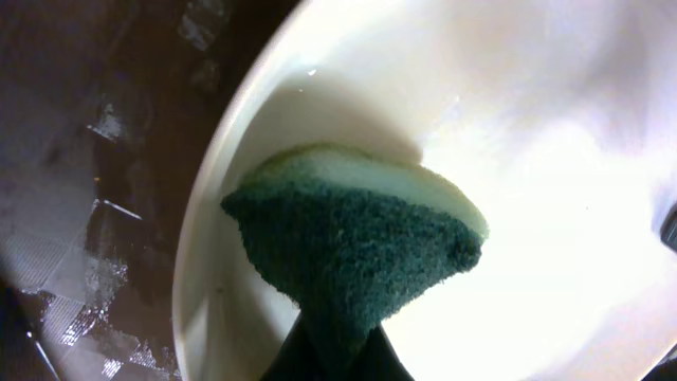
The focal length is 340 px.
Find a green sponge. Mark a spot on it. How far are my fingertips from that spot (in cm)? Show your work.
Where the fingertips would meet: at (336, 312), depth ~ 9.5 cm
Green sponge: at (363, 229), depth ~ 6.8 cm
Forward = object depth - fingertip depth = 6.8 - 9.5 = -2.7 cm
Right of the fingertips ~ 0.6 cm
Down from the fingertips ~ -2.6 cm
Straight-line distance = sqrt(forward**2 + right**2 + down**2) = sqrt((-2.7)**2 + 0.6**2 + (-2.6)**2) = 3.8 cm
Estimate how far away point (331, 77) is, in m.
0.07
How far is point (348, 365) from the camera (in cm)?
7.1
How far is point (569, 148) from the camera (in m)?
0.10
